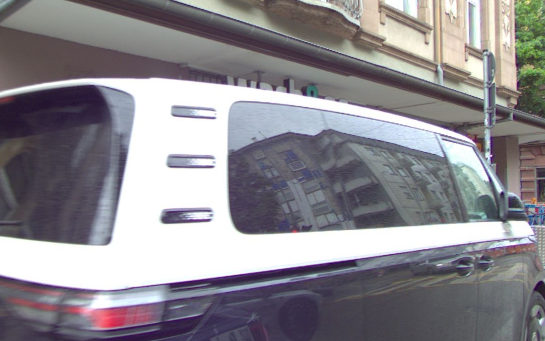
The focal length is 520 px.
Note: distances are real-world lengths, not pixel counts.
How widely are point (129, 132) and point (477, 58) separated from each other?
1443cm

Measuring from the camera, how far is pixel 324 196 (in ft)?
7.06

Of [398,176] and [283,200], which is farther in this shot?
[398,176]

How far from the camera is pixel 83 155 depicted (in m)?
1.63

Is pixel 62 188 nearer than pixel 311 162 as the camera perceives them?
Yes

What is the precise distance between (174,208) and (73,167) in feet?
7.59

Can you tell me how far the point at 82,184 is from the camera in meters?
1.59

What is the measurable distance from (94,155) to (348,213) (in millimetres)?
2000

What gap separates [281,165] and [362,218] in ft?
5.01

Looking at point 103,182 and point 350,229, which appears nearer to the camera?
point 103,182

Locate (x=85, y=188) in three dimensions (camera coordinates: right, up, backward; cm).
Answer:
(-59, -5, -157)

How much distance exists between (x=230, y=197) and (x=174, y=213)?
62.2 inches

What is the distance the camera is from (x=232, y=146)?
5.73 ft

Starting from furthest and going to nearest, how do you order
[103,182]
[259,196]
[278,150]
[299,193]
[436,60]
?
[436,60], [299,193], [259,196], [278,150], [103,182]

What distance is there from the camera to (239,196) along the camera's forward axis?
221cm

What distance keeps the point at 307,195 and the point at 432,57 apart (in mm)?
11154

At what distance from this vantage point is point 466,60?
1420 centimetres

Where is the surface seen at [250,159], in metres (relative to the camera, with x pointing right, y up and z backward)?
(-0.08, 0.04, -1.82)

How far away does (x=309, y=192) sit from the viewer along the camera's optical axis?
87.4 inches

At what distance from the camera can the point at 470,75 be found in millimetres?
14239

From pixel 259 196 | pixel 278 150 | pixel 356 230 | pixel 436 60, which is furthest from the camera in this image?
pixel 436 60

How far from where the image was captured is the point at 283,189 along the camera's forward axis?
2.12 metres

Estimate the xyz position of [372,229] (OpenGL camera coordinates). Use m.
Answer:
(0.58, -0.34, -3.24)
